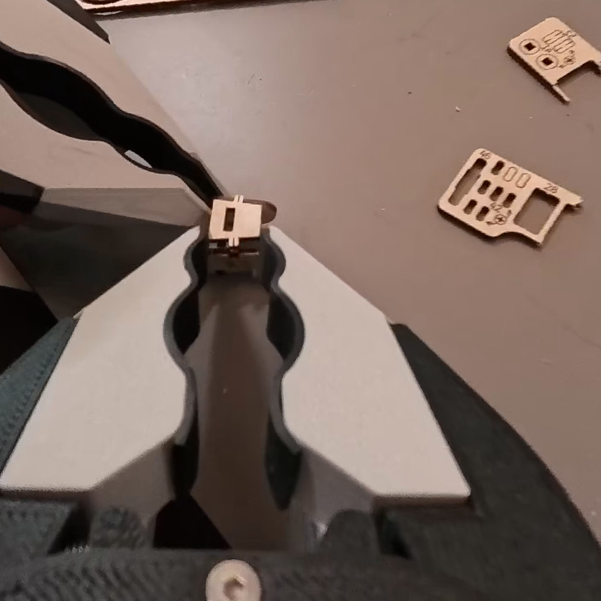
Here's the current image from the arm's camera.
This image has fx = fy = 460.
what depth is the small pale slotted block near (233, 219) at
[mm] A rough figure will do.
151 mm, roughly.
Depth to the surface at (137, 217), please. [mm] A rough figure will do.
Looks like 137 mm.
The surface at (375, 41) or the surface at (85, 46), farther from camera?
I'd go with the surface at (375, 41).
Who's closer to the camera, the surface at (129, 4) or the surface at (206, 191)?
The closer one is the surface at (206, 191).
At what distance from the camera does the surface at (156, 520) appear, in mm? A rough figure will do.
Depth: 151 mm.
